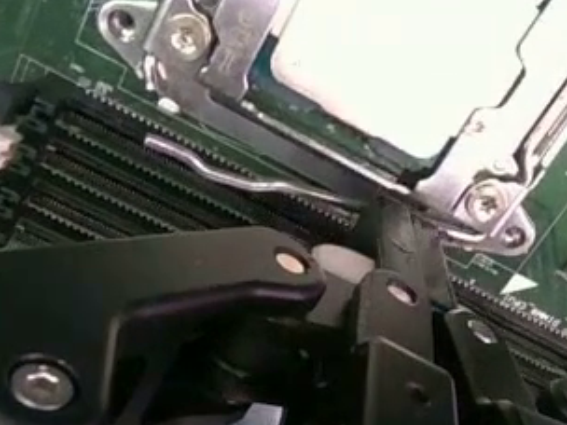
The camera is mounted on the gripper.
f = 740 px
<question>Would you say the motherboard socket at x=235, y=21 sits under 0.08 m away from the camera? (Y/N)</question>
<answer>N</answer>
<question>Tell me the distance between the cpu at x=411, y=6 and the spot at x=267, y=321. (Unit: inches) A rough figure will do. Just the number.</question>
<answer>3</answer>
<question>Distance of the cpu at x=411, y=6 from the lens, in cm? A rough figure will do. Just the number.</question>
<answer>14</answer>
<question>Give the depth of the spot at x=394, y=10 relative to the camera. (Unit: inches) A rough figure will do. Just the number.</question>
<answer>6</answer>
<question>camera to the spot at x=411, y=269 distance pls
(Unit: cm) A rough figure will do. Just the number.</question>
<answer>13</answer>
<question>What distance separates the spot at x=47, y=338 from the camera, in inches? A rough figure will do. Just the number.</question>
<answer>3</answer>
